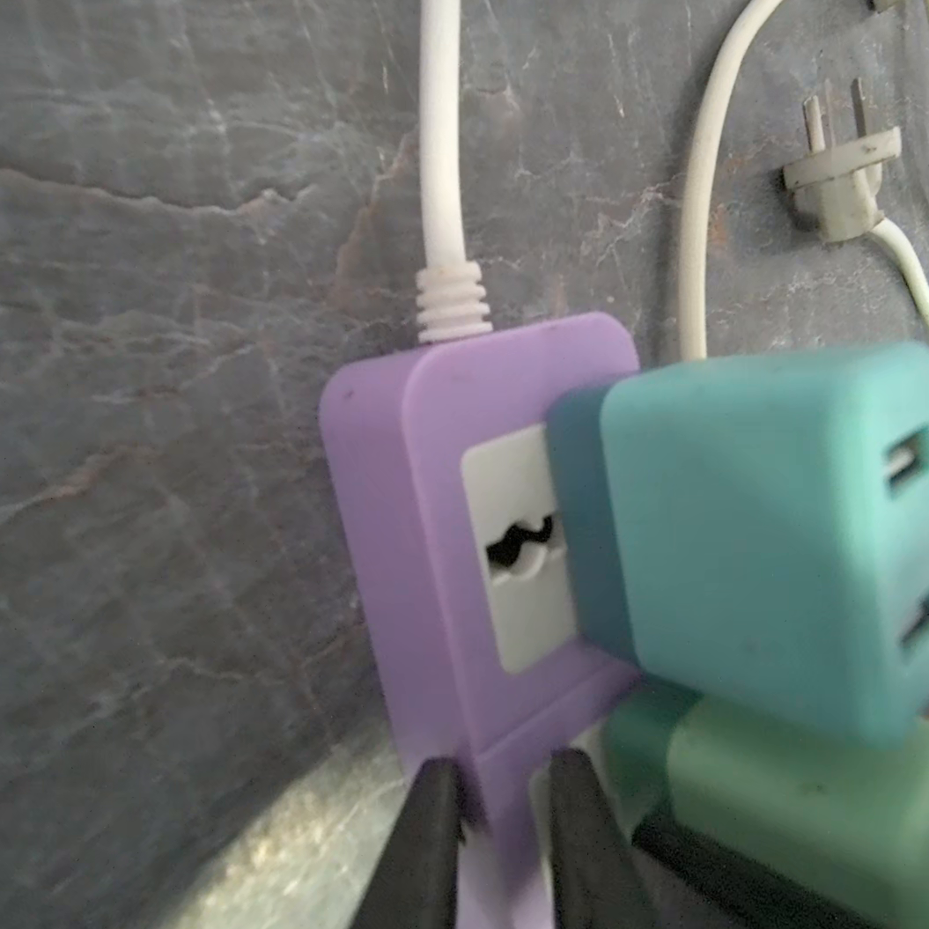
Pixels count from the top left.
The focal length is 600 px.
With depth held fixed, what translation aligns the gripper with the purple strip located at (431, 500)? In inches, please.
left: 0.3 in and up: 1.8 in

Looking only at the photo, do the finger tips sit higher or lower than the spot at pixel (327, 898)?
higher

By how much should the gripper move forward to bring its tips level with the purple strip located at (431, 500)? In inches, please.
0.3 in

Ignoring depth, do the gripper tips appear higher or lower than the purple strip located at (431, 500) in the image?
lower

